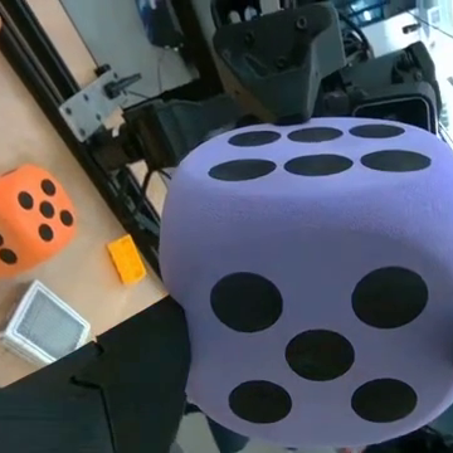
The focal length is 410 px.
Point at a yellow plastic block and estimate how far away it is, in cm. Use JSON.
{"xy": [122, 249], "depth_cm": 57.3}
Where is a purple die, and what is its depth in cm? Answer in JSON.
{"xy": [324, 243], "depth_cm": 8.3}
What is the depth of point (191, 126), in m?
0.544
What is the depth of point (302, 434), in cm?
10.3
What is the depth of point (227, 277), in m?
0.086
